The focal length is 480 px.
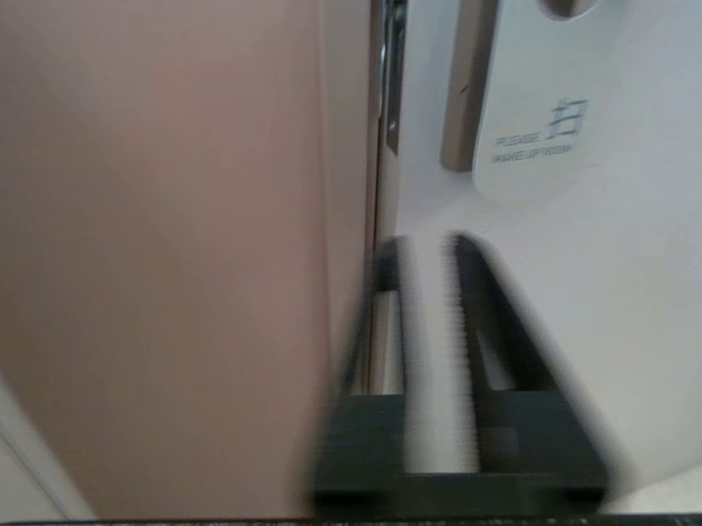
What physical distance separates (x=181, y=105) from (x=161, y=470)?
44.1 centimetres

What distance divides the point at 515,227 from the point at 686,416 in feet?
2.247

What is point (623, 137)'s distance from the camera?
37.9 centimetres

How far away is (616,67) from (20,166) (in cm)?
41.8

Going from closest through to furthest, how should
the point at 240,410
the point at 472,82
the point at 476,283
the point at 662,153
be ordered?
the point at 476,283 → the point at 472,82 → the point at 662,153 → the point at 240,410

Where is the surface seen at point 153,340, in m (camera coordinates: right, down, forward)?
(-0.180, 0.071, 0.447)

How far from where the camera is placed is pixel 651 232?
46.7cm

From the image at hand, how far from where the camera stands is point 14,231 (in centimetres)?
35.3

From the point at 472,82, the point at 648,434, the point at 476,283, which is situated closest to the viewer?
the point at 476,283

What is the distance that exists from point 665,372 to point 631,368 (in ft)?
0.297

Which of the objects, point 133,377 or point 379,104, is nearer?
point 379,104

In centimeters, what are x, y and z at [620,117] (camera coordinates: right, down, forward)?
(21.5, -11.6, 36.5)

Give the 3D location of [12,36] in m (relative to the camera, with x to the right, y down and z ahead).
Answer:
(-0.190, -0.128, 0.283)

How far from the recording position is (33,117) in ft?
1.020

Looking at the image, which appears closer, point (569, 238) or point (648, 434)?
point (569, 238)

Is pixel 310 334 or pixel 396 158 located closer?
pixel 396 158

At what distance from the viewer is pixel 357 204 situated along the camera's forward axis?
376 millimetres

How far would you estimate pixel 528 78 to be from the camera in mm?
298

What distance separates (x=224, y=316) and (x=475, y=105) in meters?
0.289

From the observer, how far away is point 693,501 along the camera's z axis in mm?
961

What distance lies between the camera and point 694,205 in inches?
18.07

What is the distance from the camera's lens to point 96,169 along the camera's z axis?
34.0 centimetres

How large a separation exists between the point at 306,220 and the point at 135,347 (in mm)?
198
